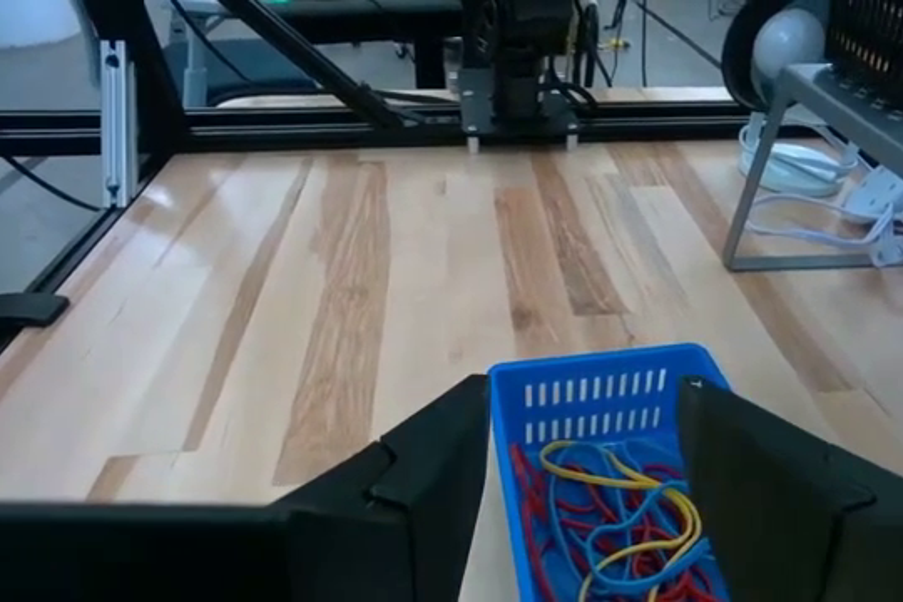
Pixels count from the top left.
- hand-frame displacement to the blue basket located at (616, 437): right: 35 millimetres / down: 116 millimetres / forward: 155 millimetres
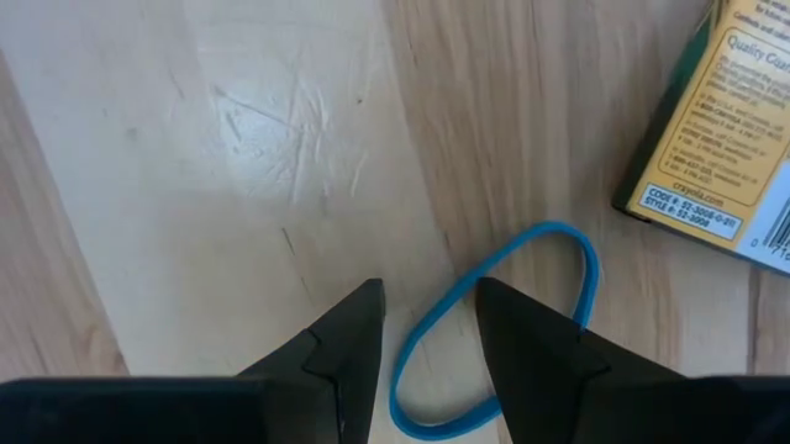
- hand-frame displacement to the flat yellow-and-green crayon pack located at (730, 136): right: 60 millimetres / up: 45 millimetres / back: 11 millimetres
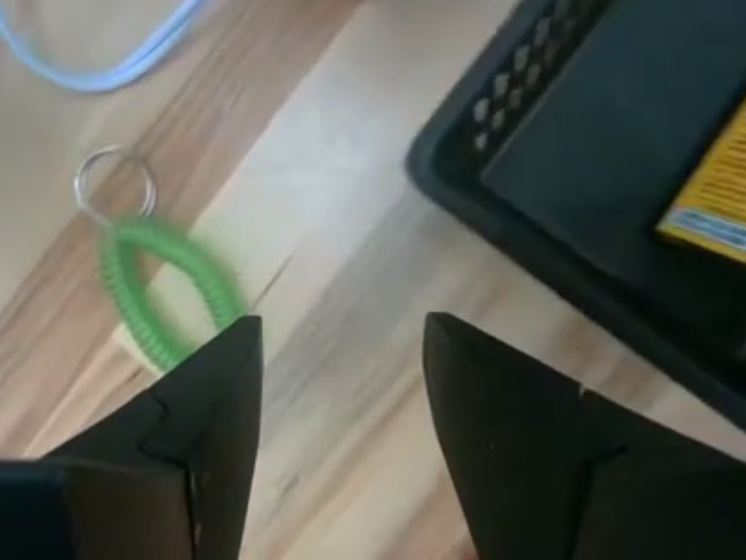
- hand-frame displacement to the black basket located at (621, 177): right: 76 millimetres / up: 17 millimetres / forward: 56 millimetres
